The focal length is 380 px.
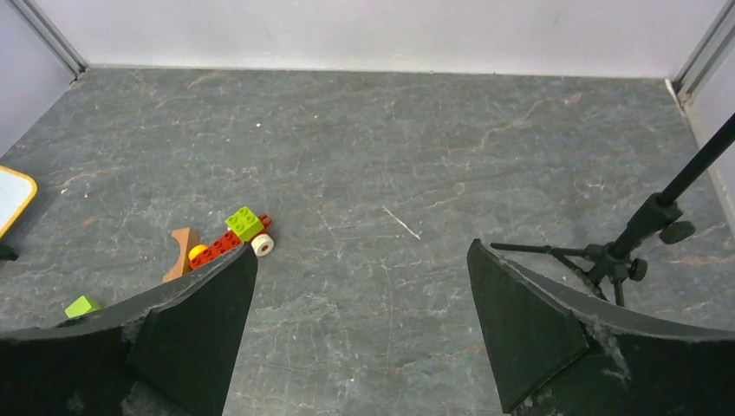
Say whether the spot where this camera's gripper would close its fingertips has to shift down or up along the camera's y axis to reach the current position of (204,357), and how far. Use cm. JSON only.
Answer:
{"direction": "down", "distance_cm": 2.4}

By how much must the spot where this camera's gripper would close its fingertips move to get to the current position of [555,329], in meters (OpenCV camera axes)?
(0.043, 0.010, -0.068)

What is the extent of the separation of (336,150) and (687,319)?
0.46 m

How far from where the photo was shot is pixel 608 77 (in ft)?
2.01

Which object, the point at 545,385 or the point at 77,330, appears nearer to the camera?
the point at 77,330

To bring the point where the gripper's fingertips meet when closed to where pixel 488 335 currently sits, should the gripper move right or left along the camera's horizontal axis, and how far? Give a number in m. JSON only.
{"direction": "right", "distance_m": 0.043}

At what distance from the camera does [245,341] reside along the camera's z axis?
416 mm

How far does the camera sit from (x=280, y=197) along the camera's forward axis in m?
0.53

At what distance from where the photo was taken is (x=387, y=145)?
560 millimetres

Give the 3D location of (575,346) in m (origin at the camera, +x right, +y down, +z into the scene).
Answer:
(0.042, 0.027, 0.074)

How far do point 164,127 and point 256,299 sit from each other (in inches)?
15.45

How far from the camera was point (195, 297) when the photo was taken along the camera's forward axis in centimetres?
9.6

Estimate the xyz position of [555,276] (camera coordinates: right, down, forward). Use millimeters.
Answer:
(211, 75, 415)

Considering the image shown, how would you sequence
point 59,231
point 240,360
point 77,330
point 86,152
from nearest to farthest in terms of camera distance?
point 77,330 → point 240,360 → point 59,231 → point 86,152

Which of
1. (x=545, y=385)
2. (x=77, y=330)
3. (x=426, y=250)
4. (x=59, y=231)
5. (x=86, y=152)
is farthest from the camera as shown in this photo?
(x=86, y=152)

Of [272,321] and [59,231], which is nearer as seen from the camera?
[272,321]

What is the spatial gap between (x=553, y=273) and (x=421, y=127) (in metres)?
0.28

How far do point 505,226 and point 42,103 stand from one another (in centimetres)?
94.8

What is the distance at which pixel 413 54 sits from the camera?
65.1 centimetres

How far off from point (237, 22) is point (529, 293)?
2.411 ft

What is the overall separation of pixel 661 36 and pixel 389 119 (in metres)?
0.41

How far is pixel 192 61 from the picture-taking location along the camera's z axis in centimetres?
75.8

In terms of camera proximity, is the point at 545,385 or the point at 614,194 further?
the point at 614,194

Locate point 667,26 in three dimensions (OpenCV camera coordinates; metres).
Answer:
(0.434, -0.262, 0.533)

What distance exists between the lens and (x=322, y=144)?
577mm

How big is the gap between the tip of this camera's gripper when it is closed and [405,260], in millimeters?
306

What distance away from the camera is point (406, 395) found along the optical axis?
0.36 meters
